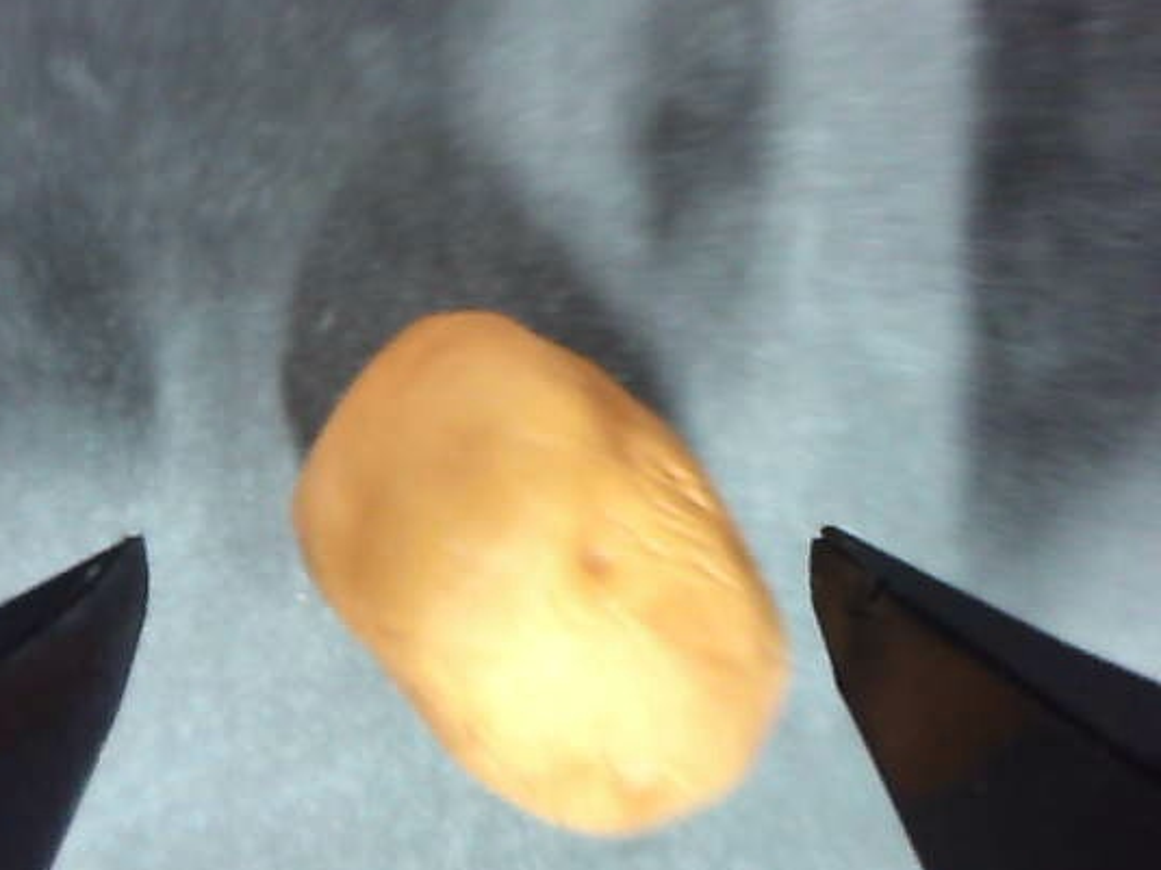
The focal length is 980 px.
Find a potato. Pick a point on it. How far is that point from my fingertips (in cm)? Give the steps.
Where the fingertips would meet: at (482, 564), depth ≈ 13.3 cm
Potato: at (513, 532), depth ≈ 12.8 cm
Forward = object depth − fingertip depth = 12.8 − 13.3 = -0.5 cm
Right of the fingertips ≈ 0.4 cm
Down from the fingertips ≈ -0.5 cm
Total distance = √(forward² + right² + down²) = √((-0.5)² + 0.4² + (-0.5)²) = 0.8 cm
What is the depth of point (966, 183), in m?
0.22
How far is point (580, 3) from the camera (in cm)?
17.9
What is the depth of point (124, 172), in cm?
15.4
